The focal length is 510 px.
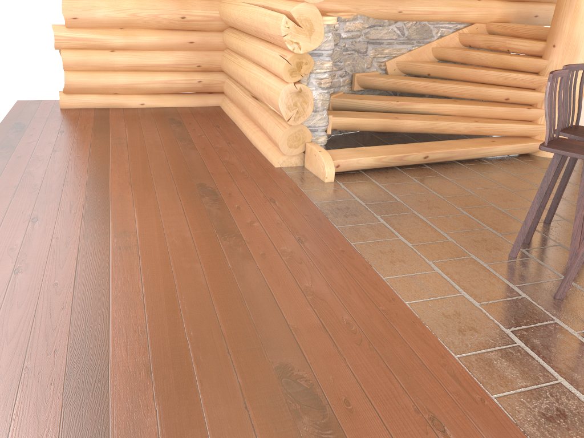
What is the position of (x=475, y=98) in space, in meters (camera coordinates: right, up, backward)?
(2.29, 1.50, -6.28)

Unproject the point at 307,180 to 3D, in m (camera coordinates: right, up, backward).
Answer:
(0.15, 0.38, -5.05)

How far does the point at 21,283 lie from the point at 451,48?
5.87 m

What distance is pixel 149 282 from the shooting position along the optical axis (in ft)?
10.5

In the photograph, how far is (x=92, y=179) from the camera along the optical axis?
189 inches

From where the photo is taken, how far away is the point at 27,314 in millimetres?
2846

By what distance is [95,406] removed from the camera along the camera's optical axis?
226 cm

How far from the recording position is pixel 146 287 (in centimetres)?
315

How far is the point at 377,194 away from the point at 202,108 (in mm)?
4009

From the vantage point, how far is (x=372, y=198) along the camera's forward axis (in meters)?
4.69

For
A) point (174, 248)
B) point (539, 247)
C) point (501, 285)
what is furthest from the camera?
point (539, 247)

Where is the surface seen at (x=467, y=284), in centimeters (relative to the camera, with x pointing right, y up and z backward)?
(117, -44, -336)

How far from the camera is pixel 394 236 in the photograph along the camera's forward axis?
398cm

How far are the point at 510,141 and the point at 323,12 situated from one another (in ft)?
8.80

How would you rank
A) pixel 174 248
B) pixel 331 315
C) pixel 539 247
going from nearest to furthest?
pixel 331 315 → pixel 174 248 → pixel 539 247

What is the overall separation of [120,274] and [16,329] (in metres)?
0.71

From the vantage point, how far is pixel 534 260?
372cm

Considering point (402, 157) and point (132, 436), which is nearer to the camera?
point (132, 436)

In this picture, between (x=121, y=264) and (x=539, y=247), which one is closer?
(x=121, y=264)

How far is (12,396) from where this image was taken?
7.51 feet

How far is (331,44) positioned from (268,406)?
3.80 meters

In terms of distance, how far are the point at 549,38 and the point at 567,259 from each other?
3.35m

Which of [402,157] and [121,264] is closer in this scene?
[121,264]
